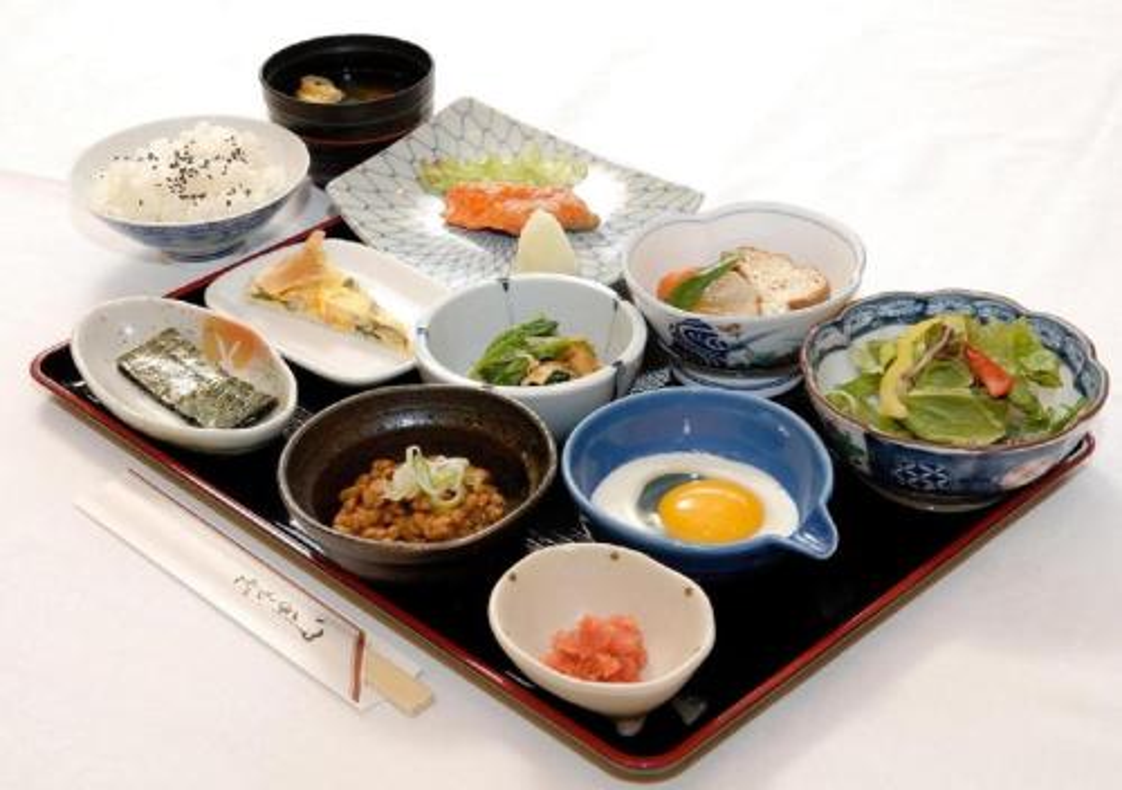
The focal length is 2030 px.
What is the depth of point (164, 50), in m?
1.372
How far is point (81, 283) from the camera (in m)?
1.105
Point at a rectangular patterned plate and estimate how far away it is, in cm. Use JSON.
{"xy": [485, 252], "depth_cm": 110.9}
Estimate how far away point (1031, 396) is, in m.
0.900
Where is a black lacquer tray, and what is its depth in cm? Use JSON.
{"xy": [741, 631], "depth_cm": 83.8}
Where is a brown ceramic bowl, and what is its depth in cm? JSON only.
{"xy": [389, 438], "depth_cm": 91.9}
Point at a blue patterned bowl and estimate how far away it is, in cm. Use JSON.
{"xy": [923, 456], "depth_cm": 86.4}
